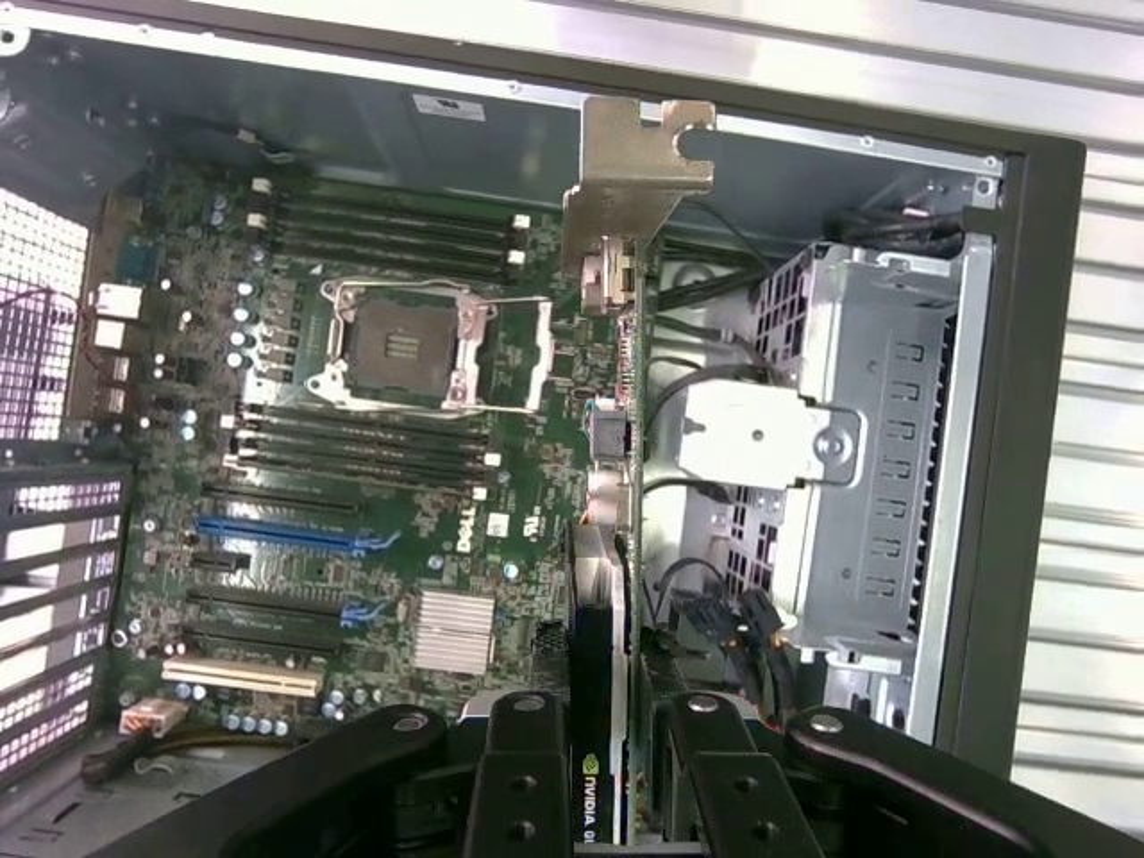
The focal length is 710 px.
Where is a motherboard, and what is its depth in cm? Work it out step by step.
Location: (360, 370)
Opposite edges: (291, 734), (386, 188)
Span in pixels = √((386 − 291)² + (734 − 188)²) = 554 px
True span ≈ 31.9 cm
Distance from the camera = focal length × true span / span in pixels = 710 × 31.9 / 554 = 40.9 cm
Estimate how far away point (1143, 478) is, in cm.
43.7
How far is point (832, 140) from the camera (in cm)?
27.0
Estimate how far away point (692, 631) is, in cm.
34.1
